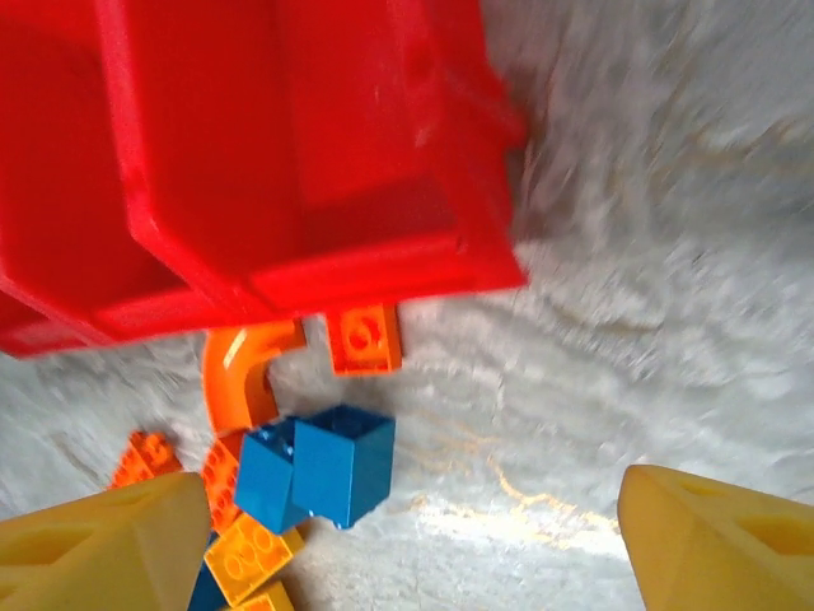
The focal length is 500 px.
Which half of the frame is the worse place to drop a tool that must not touch the dark blue block seen at [207, 586], right or left? left
Would pushing the dark blue block seen at [207, 586] toward the gripper mean moving it rightward in the camera's view? yes
Using the usual image convention with the origin at the top-left corner, which has a smaller row index: the dark blue block seen at [207, 586] or the blue brick seen at [344, 457]? the blue brick
A curtain is lowered over the photo from its top edge. Which of the blue brick seen at [344, 457] or the dark blue block seen at [207, 586] gets covered first? the blue brick
